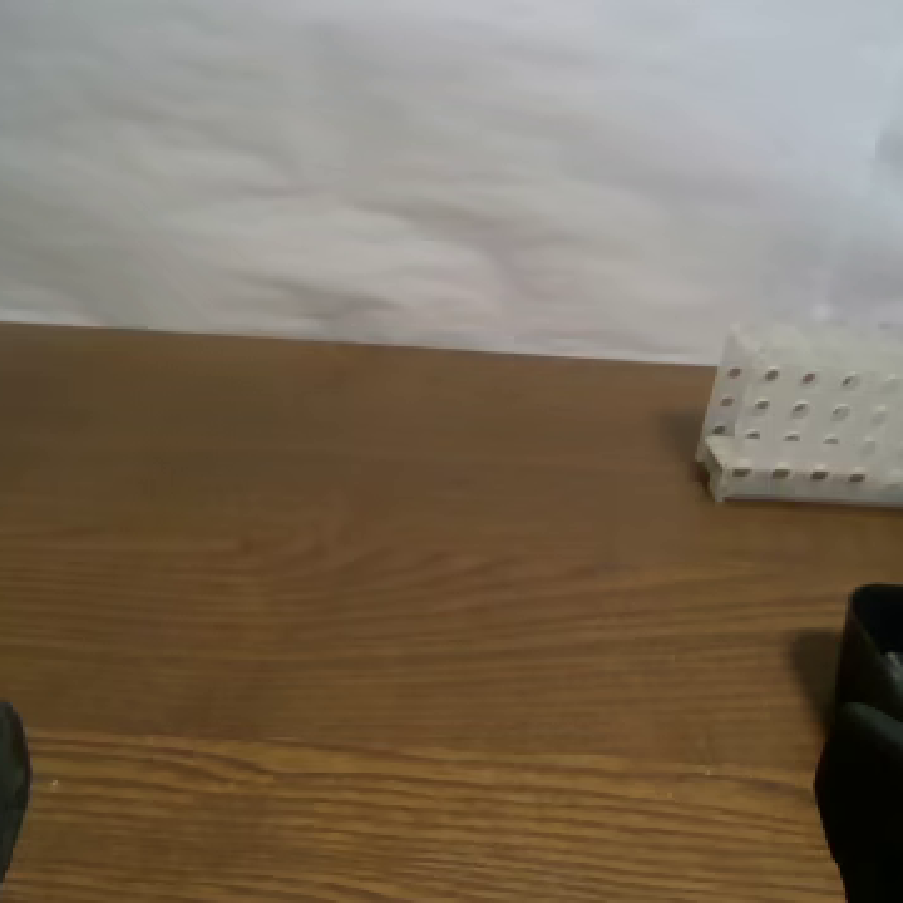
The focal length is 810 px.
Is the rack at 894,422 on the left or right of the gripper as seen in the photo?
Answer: right
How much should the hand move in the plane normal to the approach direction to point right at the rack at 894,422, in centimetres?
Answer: right: 24.9 centimetres / down: 10.5 centimetres
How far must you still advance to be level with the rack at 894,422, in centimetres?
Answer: 33.7 centimetres
